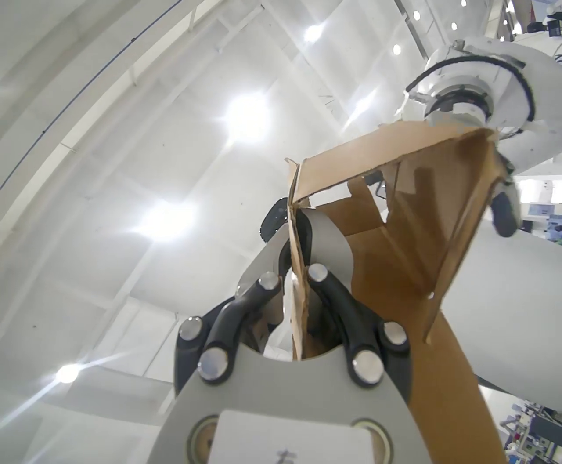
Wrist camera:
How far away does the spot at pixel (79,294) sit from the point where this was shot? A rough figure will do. 3.56 metres
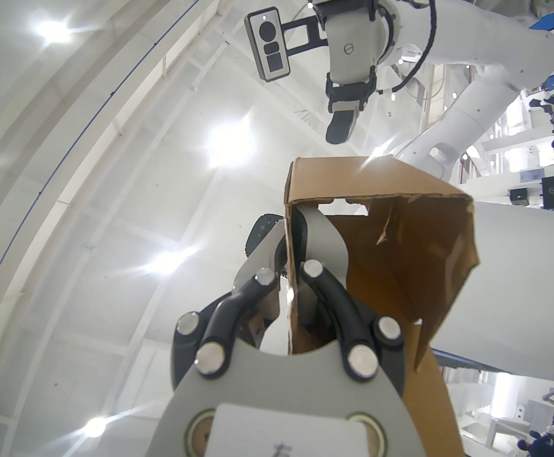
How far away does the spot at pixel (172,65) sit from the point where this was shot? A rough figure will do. 3.90 metres
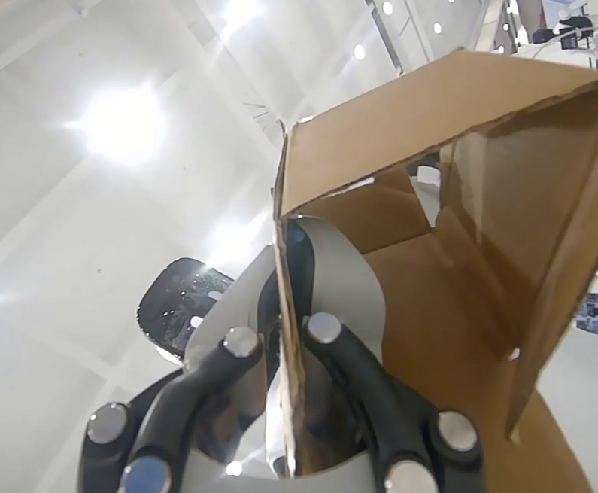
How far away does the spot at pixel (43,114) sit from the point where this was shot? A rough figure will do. 3.38 metres
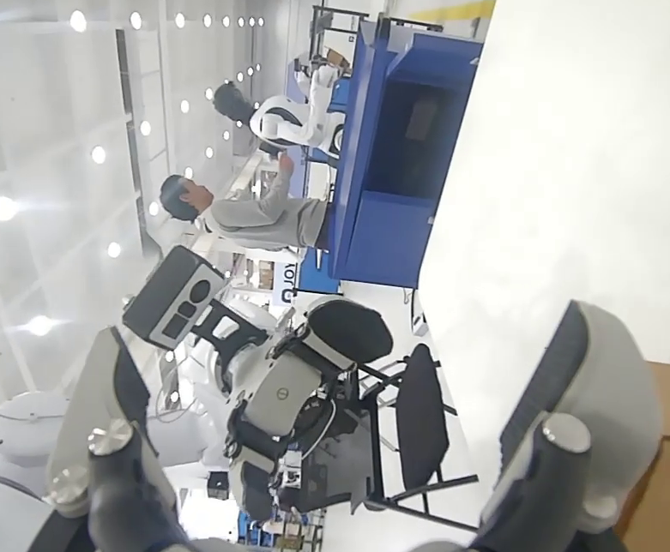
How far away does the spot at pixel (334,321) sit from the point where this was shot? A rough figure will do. 0.26 metres
